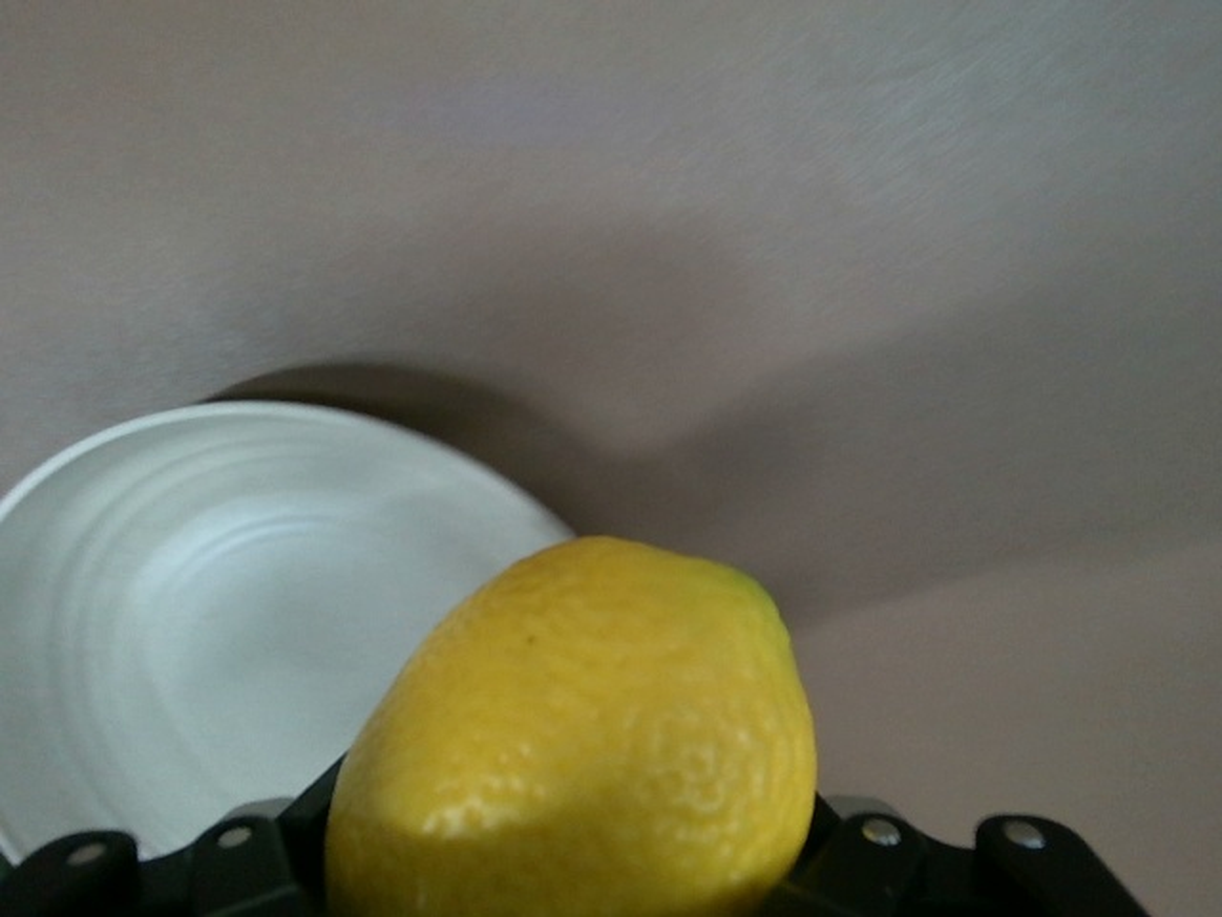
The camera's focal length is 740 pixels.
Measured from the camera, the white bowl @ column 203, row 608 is 20cm away.
